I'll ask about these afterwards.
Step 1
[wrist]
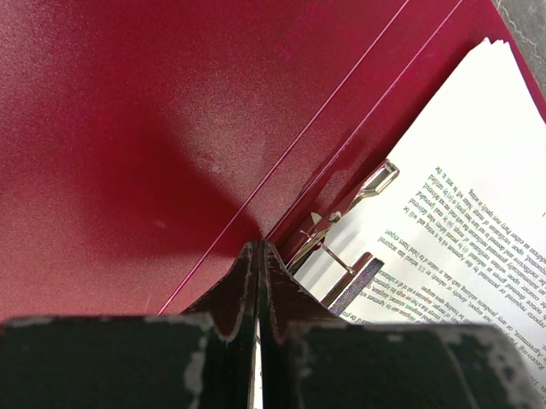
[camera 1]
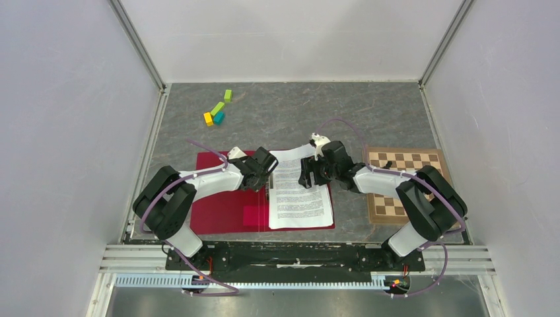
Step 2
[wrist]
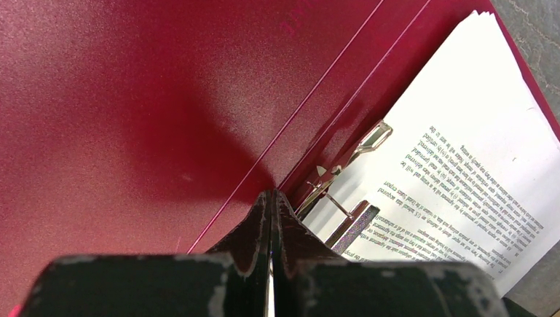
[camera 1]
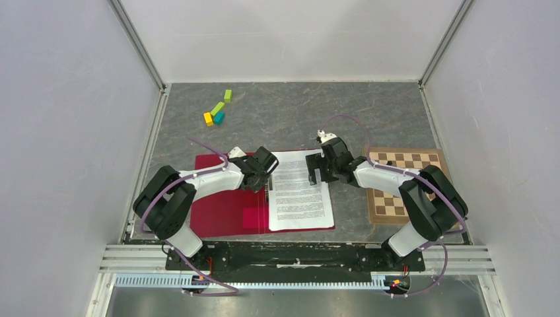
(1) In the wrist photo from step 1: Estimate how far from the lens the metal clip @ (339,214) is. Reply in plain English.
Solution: The metal clip @ (339,214) sits about 6.0 inches away.
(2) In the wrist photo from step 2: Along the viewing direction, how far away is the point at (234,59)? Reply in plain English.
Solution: It's about 4.7 inches away.
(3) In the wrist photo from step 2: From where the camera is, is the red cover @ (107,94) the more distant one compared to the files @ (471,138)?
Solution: No
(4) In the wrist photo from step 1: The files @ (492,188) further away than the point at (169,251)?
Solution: Yes
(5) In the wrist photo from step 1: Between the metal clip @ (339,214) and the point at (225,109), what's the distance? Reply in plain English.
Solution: It's about 2.5 inches.
